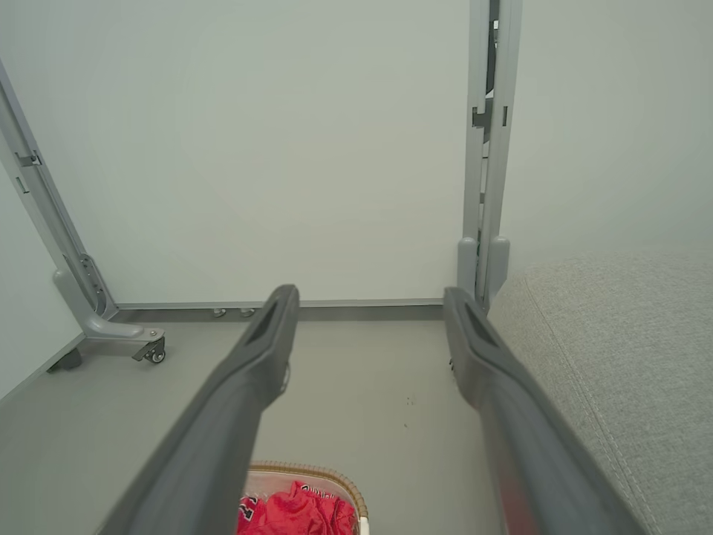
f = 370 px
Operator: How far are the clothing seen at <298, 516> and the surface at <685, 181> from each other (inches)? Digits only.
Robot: 34.5
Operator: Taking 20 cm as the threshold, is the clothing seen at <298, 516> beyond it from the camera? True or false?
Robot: True.
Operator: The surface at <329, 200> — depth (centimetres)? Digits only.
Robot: 79.3
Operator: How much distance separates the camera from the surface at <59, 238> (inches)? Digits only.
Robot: 33.7
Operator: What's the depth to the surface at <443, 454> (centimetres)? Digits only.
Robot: 61.2
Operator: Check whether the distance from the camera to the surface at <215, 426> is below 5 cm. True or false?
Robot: False.
